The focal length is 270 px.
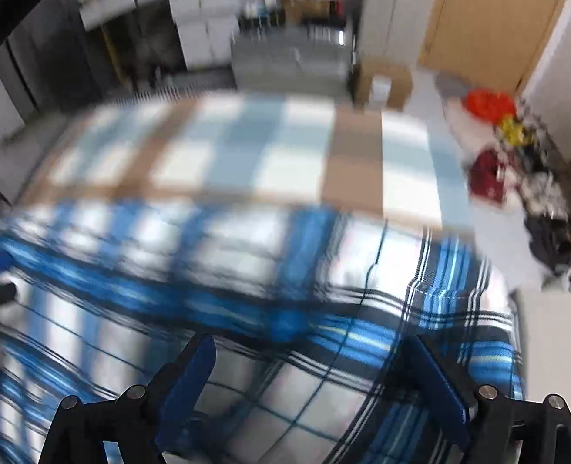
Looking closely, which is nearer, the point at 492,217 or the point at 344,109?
the point at 344,109

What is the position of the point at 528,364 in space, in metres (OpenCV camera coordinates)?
(0.150, 0.079, 0.099)

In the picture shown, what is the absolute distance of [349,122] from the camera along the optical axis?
278 millimetres

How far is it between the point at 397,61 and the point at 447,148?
985mm

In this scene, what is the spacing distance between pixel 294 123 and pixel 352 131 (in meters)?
0.06

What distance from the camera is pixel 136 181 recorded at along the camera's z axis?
246mm

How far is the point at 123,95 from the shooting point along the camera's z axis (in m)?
1.21

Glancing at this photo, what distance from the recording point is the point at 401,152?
0.834 feet

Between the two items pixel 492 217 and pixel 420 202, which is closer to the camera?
pixel 420 202

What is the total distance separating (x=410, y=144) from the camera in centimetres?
26.3

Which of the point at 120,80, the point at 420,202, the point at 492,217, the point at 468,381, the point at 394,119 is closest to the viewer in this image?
the point at 468,381

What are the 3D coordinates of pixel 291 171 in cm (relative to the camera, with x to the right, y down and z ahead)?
(0.5, -5.4, 23.9)

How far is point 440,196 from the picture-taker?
22.5 cm

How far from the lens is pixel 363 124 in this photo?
277 mm

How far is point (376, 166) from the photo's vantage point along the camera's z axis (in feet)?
0.80

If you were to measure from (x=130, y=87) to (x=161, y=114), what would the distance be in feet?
4.66

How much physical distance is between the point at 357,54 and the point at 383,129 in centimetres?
97.2

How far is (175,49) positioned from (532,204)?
1.75 metres

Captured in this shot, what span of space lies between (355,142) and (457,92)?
1388mm

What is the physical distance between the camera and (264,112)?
11.31 inches

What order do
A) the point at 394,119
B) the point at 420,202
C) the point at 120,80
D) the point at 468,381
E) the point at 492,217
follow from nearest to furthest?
the point at 468,381
the point at 420,202
the point at 394,119
the point at 492,217
the point at 120,80

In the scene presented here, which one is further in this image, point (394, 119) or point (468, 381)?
point (394, 119)

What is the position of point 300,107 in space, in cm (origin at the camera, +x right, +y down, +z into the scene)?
(1.4, -14.7, 29.2)
